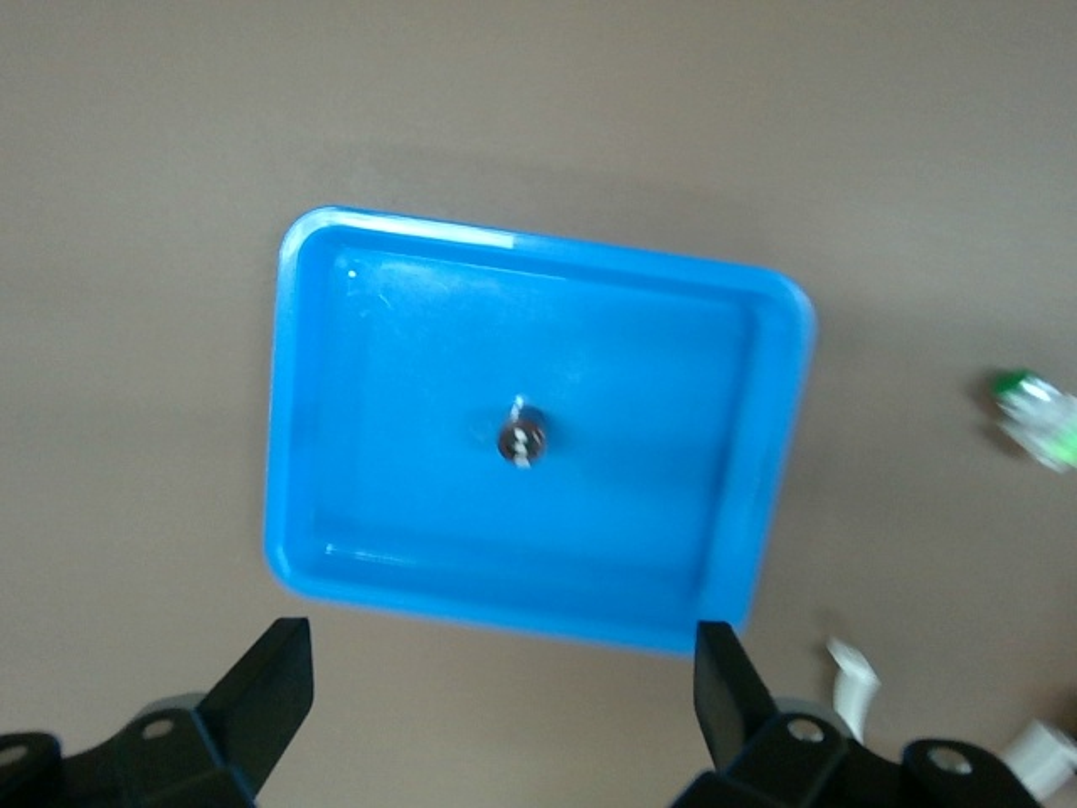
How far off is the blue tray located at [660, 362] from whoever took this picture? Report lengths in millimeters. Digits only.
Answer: 437
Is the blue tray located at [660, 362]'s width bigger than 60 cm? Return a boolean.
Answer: false
